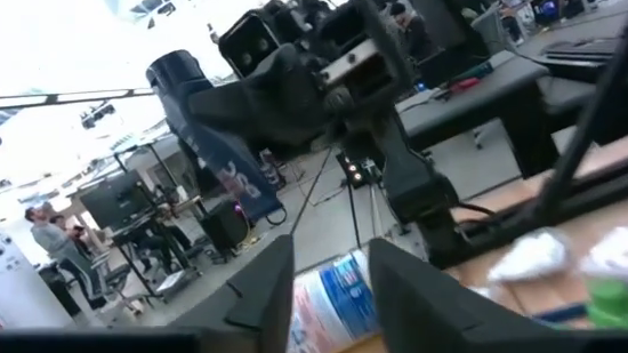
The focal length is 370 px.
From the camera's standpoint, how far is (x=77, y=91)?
4.300m

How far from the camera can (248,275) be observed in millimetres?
78

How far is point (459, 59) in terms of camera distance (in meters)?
1.069

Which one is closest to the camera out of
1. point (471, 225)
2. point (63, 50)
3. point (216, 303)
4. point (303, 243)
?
point (216, 303)

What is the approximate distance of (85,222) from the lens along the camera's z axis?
4092mm

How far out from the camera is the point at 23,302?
3716 millimetres

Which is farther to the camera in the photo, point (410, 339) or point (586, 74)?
point (586, 74)

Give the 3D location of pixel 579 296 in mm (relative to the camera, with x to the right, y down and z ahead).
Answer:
(277, 126, 392)

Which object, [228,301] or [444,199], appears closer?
[228,301]

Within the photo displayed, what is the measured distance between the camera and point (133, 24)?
4.097 metres

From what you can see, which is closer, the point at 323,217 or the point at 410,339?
the point at 410,339

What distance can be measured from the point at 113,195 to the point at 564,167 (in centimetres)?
431.0

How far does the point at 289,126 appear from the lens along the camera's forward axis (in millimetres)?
229

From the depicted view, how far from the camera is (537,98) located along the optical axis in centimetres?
80.8

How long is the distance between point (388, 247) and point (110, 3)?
4647 mm

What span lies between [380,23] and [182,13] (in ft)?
14.939

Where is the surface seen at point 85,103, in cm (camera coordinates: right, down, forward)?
(-290.8, -92.6, 456.4)

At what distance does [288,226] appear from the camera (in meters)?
4.209

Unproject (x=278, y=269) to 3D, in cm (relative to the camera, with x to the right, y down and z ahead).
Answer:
(-0.8, 2.1, 8.3)

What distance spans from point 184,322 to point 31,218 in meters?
5.146

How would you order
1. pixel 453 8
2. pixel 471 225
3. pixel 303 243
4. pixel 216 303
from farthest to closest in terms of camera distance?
pixel 303 243 → pixel 453 8 → pixel 471 225 → pixel 216 303

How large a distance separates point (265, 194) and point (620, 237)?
16.00 inches

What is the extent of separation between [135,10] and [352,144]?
4.546 metres
